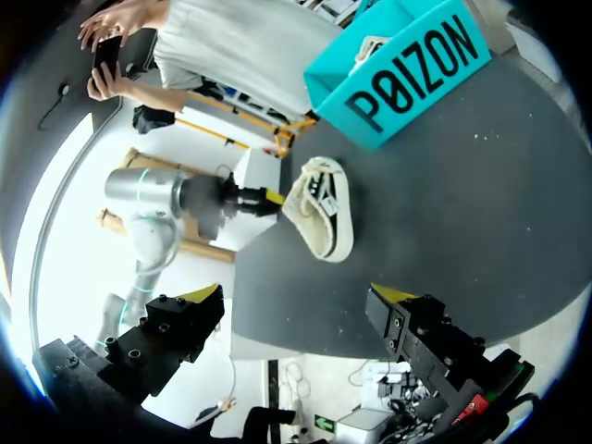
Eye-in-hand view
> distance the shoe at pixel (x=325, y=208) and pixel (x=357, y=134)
16.0 cm
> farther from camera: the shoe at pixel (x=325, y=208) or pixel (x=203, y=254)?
pixel (x=203, y=254)
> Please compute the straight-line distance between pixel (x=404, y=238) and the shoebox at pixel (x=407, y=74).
27.6 cm
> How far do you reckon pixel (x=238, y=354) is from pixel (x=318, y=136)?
132.7 cm
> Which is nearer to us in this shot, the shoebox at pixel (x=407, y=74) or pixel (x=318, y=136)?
the shoebox at pixel (x=407, y=74)
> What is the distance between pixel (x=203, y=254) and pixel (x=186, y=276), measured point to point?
24.2 cm
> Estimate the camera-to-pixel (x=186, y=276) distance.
140.8 cm
